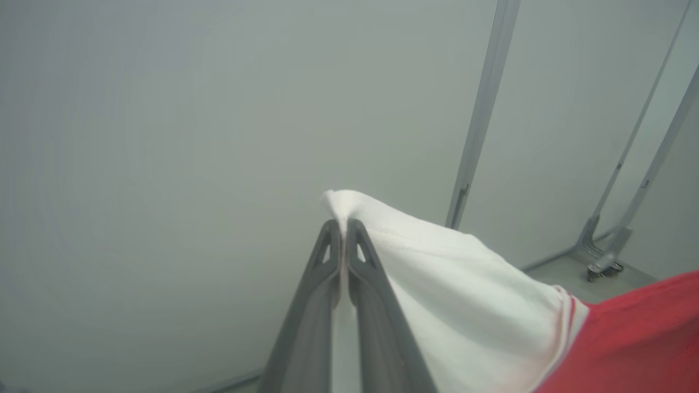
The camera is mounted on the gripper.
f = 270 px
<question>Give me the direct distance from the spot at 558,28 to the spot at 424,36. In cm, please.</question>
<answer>~26.9 cm.</answer>
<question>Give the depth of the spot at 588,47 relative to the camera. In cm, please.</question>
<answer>~46.2 cm.</answer>
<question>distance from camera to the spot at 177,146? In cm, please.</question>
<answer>~26.4 cm.</answer>
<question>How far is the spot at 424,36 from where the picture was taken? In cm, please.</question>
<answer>~32.8 cm.</answer>
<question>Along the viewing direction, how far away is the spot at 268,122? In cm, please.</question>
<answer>~29.2 cm.</answer>
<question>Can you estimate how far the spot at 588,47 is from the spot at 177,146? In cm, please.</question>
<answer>~67.9 cm.</answer>
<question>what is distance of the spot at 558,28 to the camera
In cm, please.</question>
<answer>~41.2 cm.</answer>
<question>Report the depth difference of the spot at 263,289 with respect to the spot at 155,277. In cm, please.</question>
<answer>~7.8 cm.</answer>
